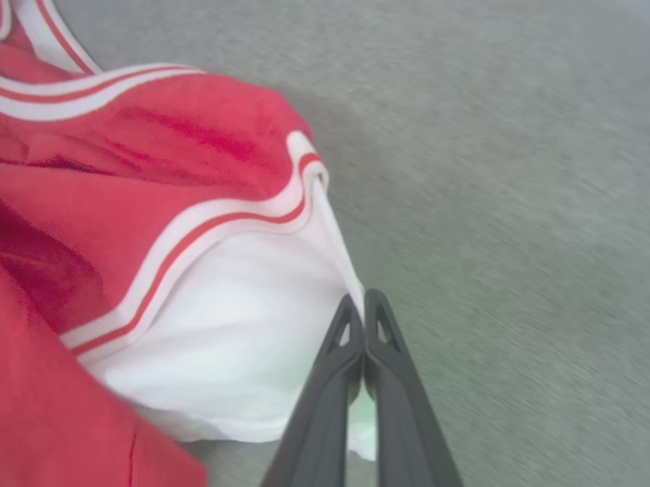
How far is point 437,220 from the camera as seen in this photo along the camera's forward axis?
0.157 m

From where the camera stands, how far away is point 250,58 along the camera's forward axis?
0.180 m

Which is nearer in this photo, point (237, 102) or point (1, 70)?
point (237, 102)

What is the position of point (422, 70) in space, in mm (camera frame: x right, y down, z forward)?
(51, -90, 170)

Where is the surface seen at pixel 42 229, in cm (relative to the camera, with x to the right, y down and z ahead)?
(-13.2, -0.7, 16.5)

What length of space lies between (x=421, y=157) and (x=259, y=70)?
3.80 inches

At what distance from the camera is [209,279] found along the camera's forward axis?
5.60 inches

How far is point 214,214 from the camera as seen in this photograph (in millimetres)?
146

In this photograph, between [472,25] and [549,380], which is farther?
[472,25]

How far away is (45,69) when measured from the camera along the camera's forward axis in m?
0.187

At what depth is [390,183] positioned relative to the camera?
0.162 meters

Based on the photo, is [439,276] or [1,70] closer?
[439,276]

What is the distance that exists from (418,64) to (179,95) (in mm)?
119

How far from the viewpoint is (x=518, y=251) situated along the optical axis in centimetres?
15.1

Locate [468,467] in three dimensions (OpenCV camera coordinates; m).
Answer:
(0.064, 0.100, 0.144)

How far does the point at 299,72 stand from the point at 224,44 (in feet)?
0.148

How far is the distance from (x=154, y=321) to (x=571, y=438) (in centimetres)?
19.1

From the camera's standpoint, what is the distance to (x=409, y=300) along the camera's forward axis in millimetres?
154

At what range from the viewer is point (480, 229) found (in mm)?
154

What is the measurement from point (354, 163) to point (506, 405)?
133mm

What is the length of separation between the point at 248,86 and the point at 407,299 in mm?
122
